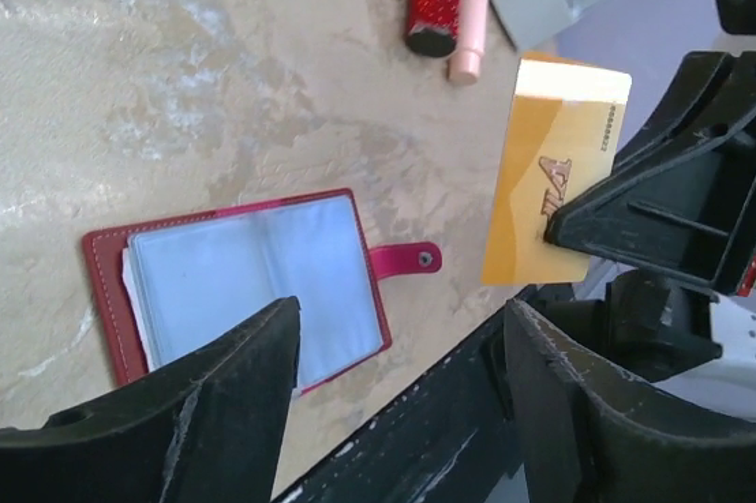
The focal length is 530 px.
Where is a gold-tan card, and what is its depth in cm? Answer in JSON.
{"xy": [567, 105], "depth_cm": 19.3}
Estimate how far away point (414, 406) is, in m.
0.351
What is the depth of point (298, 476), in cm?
27.3
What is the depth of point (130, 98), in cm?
22.9
